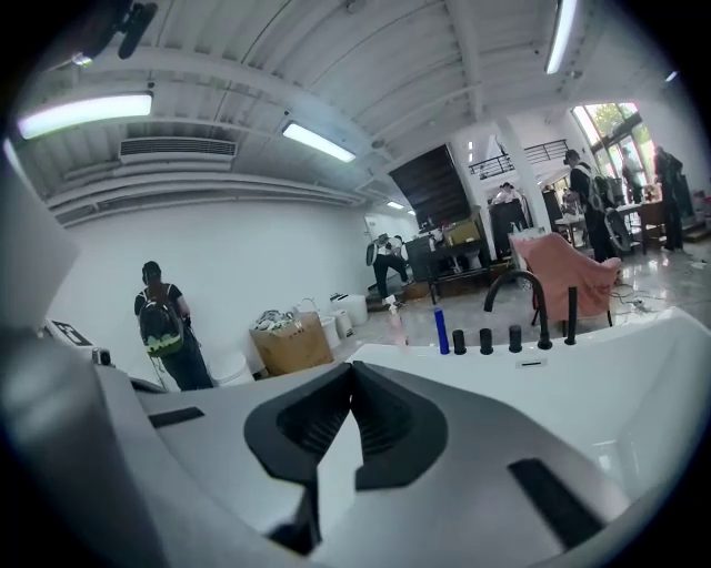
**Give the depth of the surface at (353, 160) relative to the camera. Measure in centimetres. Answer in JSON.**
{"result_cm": 276.7}

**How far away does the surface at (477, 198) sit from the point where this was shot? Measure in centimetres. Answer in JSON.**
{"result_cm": 237.2}

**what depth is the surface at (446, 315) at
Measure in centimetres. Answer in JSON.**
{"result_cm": 208.2}

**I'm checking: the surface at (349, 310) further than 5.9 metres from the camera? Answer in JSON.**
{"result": false}

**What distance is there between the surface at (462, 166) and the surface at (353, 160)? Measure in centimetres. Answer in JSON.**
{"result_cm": 198.7}

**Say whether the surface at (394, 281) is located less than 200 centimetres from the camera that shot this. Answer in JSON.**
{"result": false}

